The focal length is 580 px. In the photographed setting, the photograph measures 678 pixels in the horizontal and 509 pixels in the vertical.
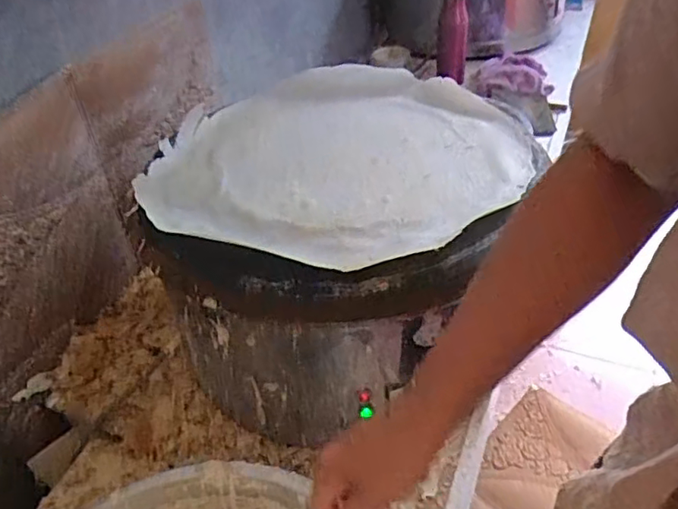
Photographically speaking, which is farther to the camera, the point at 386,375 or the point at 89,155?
the point at 89,155

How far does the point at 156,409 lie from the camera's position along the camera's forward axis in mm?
826

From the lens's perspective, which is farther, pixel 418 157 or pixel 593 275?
pixel 418 157

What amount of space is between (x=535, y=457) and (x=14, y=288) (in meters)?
1.15

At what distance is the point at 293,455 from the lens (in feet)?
2.50

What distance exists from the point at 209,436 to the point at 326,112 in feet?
1.56

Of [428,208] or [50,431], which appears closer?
[428,208]

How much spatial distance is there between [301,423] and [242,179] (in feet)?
1.03

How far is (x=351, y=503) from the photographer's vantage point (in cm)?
42.0

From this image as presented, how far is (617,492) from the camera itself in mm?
463

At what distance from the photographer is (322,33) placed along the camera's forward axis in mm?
1441

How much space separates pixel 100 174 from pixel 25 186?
0.475ft

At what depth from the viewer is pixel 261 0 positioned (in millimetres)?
1279

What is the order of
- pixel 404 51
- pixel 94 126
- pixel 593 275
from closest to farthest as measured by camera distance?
pixel 593 275, pixel 94 126, pixel 404 51

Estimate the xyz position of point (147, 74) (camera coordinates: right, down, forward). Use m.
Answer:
(-0.304, -0.286, 0.923)

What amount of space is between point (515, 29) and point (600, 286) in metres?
1.31

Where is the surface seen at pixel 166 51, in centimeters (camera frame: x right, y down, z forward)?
(-27.9, -32.9, 94.1)

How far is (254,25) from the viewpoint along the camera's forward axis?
1.29m

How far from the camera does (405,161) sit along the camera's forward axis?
29.74 inches

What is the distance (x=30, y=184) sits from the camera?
2.512 ft

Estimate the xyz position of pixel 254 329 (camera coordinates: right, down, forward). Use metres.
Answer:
(-0.094, 0.083, 0.646)

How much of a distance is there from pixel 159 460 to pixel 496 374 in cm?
54.2

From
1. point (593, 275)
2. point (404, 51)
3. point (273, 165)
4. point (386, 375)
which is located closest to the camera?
point (593, 275)
